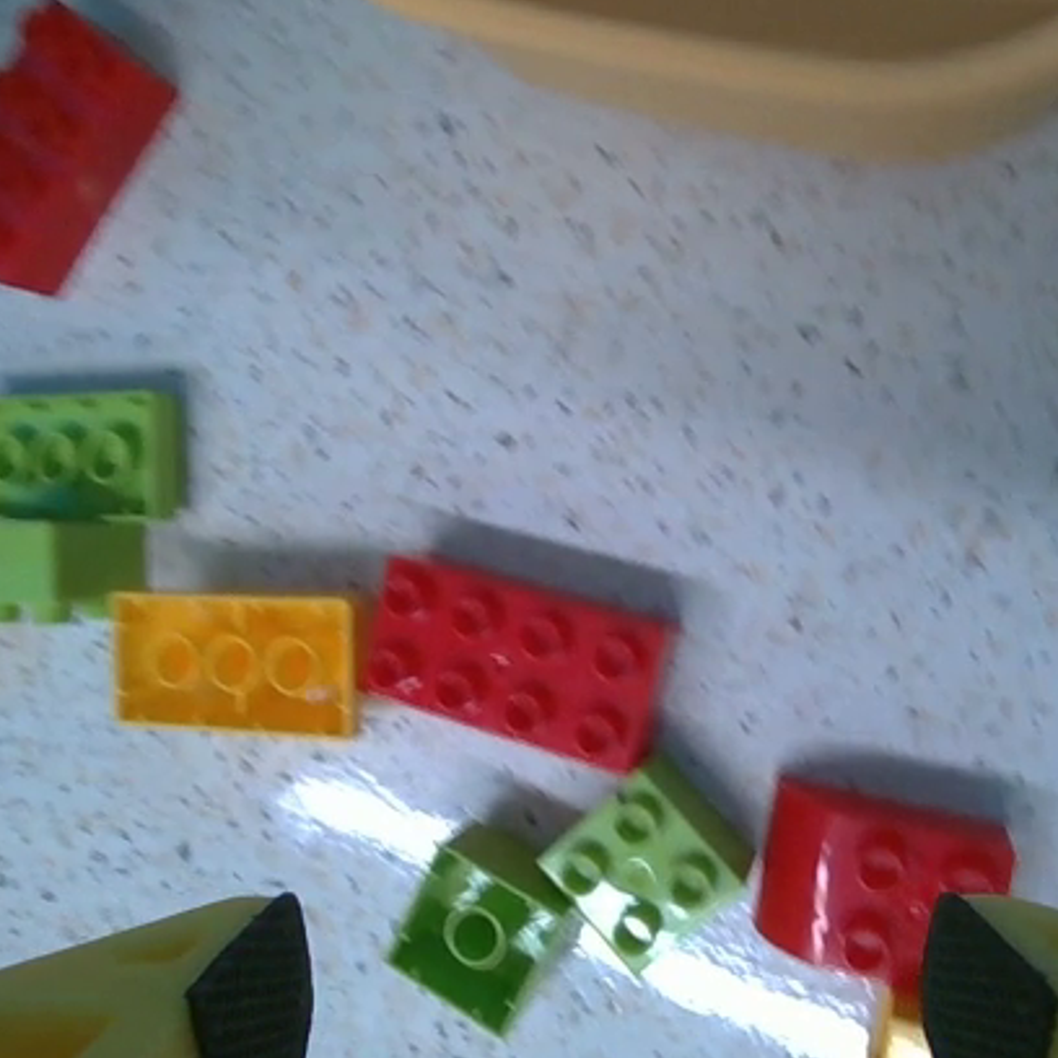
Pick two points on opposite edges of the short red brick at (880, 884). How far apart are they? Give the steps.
True size ≈ 3.4 cm
Edges: (858, 976), (901, 802)
Size in pixels = √((901 − 858)² + (976 − 802)²) = 179 px
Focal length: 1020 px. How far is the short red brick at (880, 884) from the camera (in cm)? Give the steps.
Depth = focal length × true size / size in pixels = 1020 × 3.4 / 179 = 19.4 cm
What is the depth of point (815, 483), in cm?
21.3
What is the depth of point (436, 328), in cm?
23.6
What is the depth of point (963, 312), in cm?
20.4
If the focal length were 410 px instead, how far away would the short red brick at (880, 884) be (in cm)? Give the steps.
Depth = focal length × true size / size in pixels = 410 × 3.4 / 179 = 7.8 cm
